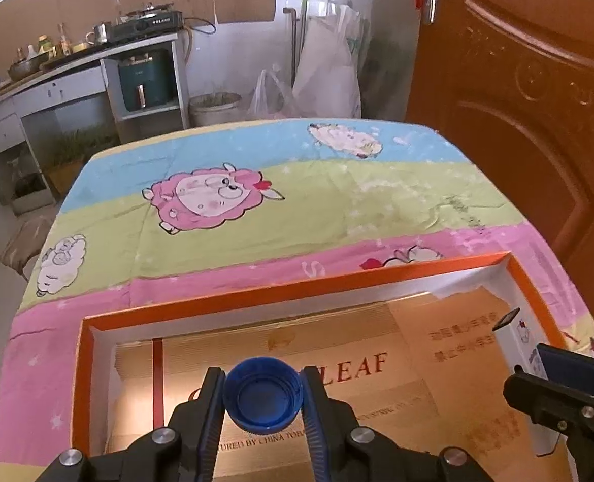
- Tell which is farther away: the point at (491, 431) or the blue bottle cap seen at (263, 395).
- The point at (491, 431).
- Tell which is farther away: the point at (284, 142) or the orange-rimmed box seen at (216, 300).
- The point at (284, 142).
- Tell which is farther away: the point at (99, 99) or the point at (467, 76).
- The point at (99, 99).
